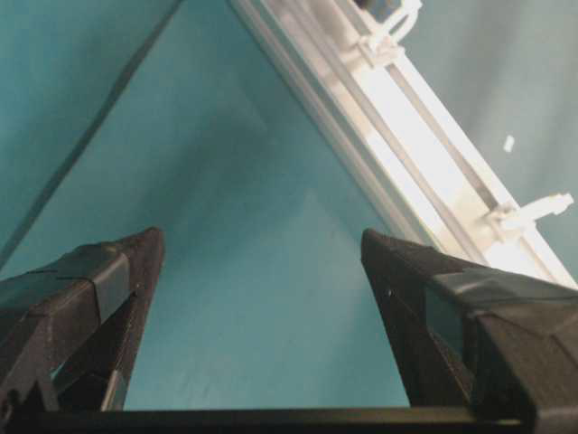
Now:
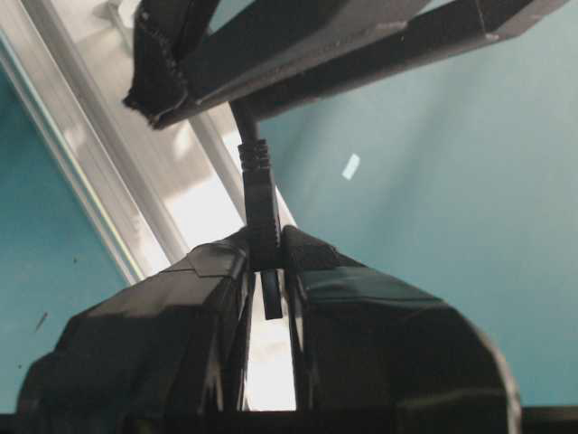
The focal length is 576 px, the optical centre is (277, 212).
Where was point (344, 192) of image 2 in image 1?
[507, 159]
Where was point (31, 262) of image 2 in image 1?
[323, 199]
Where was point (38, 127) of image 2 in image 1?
[320, 120]
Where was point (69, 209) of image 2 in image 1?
[339, 169]
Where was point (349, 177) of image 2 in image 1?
[509, 149]
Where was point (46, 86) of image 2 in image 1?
[333, 87]
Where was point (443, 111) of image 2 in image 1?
[567, 105]
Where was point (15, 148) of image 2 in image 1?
[306, 135]
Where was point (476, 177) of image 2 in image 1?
out of view
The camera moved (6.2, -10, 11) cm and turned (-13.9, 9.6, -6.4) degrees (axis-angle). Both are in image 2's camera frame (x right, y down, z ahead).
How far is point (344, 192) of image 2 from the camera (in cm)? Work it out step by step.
Match in image 1: (507, 159)
Lens distortion: small
With the camera's turn undone = (507, 159) rotated by (13.9, -9.6, 6.4) degrees = (421, 40)
Parallax in y = 40 − 192 = -152 px
Pixels from centre = 40 − 212 = -172 px
Depth = (focal length × move down − pixels from centre × move ahead) ÷ parallax = (576 × (-10) − (-172) × 11) ÷ (-152) = (-5760 − (-1892)) ÷ (-152) = -3868 ÷ (-152) = 25.4 cm
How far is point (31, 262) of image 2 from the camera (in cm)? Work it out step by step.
Match in image 1: (323, 199)
Lens distortion: small
With the camera's turn undone = (323, 199) rotated by (13.9, -9.6, 6.4) degrees = (235, 55)
Parallax in y = 55 − 262 = -207 px
Pixels from centre = 55 − 212 = -157 px
Depth = (focal length × move down − pixels from centre × move ahead) ÷ parallax = (576 × (-10) − (-157) × 11) ÷ (-207) = (-5760 − (-1727)) ÷ (-207) = -4033 ÷ (-207) = 19.5 cm
